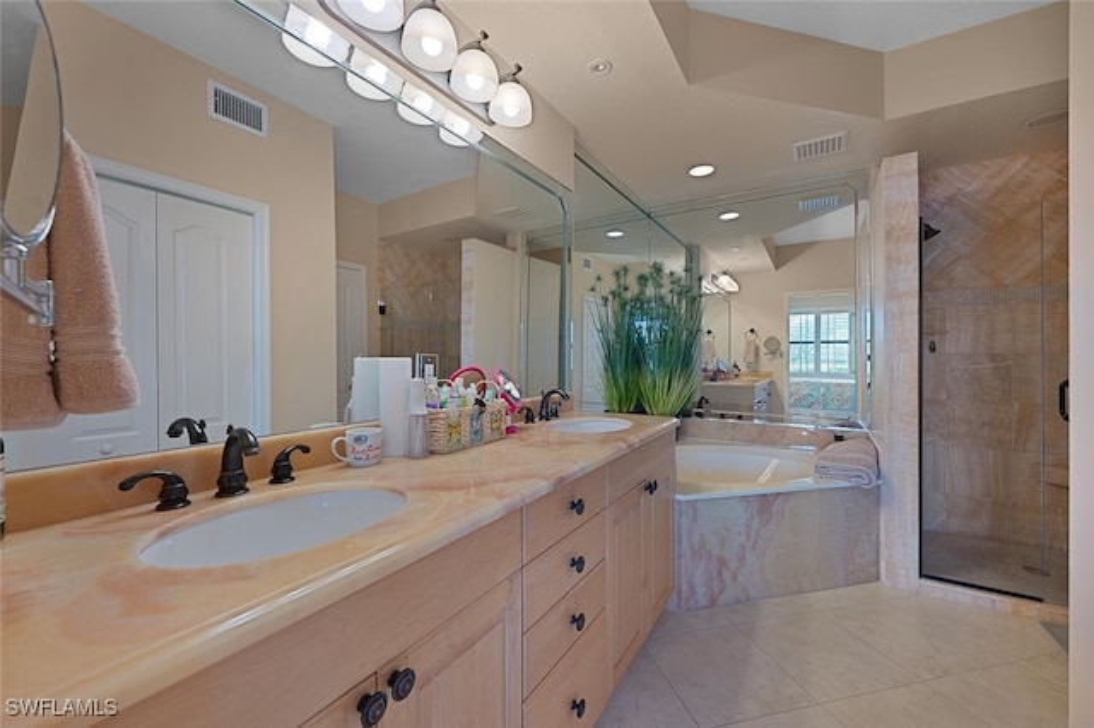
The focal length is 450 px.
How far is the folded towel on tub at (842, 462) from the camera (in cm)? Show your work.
Edge pixels: (814, 463), (878, 463)
Physical size ≈ 33.9 cm
Size in pixels = 878 - 814 = 64 px
Depth = focal length × physical size / size in pixels = 450 × 33.9 / 64 = 238.4 cm
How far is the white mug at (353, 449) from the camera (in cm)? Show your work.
Edge pixels: (330, 446), (382, 446)
Physical size ≈ 13.1 cm
Size in pixels = 382 - 330 = 52 px
Depth = focal length × physical size / size in pixels = 450 × 13.1 / 52 = 113.4 cm
